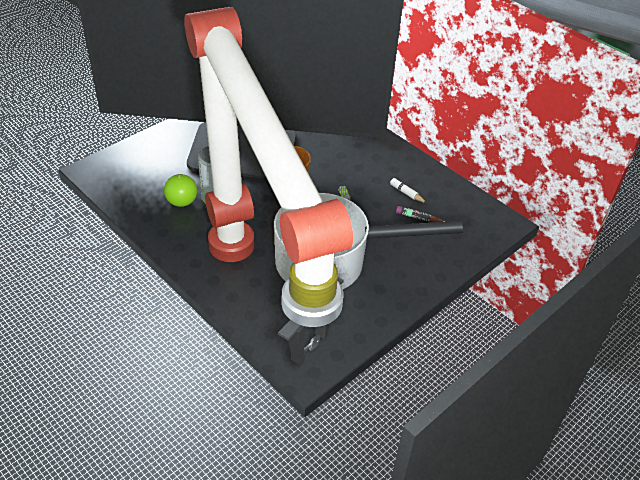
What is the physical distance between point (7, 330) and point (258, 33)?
1209 mm

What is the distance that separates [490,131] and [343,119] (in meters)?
0.545

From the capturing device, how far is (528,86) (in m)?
1.775

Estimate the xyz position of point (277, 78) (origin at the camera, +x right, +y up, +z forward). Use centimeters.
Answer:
(-8.4, 32.0, 149.4)

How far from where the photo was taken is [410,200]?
155.1 cm

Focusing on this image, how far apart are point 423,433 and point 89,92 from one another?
92.88 inches

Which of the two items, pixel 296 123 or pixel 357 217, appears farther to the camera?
pixel 296 123

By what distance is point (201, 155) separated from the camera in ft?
4.699

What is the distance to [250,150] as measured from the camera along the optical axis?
1.627 metres

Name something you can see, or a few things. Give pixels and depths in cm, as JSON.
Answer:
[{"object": "monitor", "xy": [284, 46], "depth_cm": 144.2}]

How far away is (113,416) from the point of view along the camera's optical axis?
1.937 meters

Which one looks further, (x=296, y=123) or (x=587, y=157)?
(x=587, y=157)

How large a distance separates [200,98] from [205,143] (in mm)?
121

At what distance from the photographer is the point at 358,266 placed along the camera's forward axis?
4.481ft

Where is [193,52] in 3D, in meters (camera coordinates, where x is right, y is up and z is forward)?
(-0.193, 0.285, 1.147)

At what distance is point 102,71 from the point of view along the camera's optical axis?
4.995 feet

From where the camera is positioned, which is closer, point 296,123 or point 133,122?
point 296,123

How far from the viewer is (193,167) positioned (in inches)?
62.16
